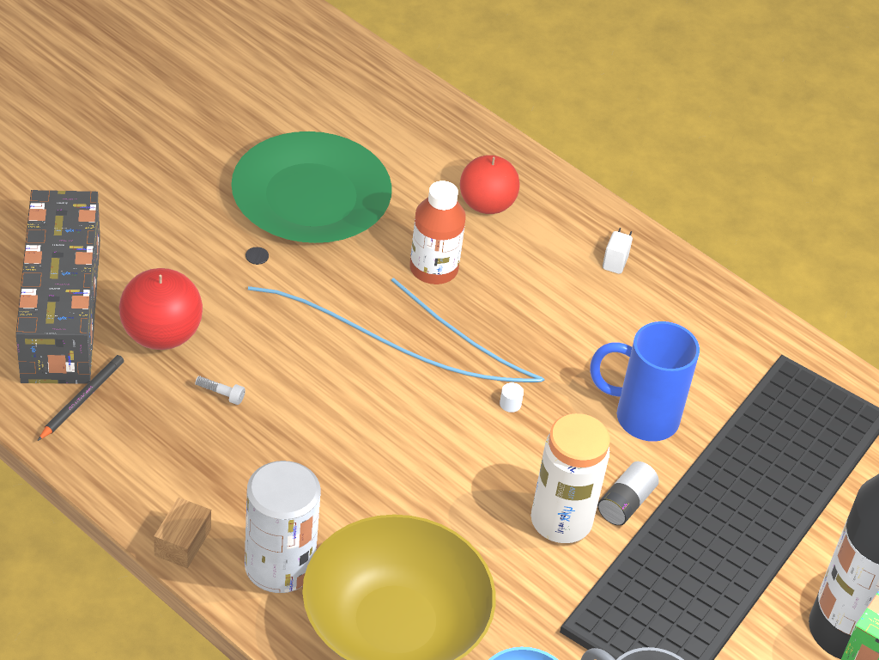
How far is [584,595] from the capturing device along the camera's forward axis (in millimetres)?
1920

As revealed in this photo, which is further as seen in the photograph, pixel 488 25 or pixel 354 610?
pixel 488 25

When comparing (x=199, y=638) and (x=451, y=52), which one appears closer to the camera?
(x=199, y=638)

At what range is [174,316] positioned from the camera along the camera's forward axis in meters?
2.028

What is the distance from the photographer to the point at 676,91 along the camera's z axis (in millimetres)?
3368

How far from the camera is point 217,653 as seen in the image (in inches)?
100.63

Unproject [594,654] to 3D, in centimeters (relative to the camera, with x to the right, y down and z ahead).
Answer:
(13.5, 28.3, 177.5)

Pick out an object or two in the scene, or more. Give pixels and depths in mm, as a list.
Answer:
- jar (571, 478): 1878 mm
- box (58, 288): 2022 mm

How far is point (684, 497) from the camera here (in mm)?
1989

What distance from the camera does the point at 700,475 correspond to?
6.591 feet

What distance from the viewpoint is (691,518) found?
1972 millimetres

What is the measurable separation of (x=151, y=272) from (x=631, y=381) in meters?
0.494

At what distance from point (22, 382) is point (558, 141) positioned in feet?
4.642

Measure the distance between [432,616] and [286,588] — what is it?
138 mm

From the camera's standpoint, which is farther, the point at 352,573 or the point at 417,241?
the point at 417,241

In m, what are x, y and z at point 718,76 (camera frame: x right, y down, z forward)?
(0.468, -0.425, 3.404)

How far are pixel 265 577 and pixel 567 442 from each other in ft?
1.000

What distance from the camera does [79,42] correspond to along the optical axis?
238.7 centimetres
